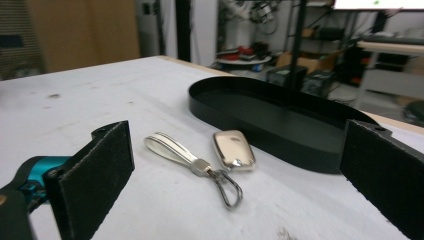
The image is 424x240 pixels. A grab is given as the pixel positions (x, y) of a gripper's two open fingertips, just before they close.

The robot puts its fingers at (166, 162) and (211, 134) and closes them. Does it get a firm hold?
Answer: Yes

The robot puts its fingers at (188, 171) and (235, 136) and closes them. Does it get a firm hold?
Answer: No

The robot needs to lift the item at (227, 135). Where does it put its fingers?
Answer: [[210, 137], [252, 177]]

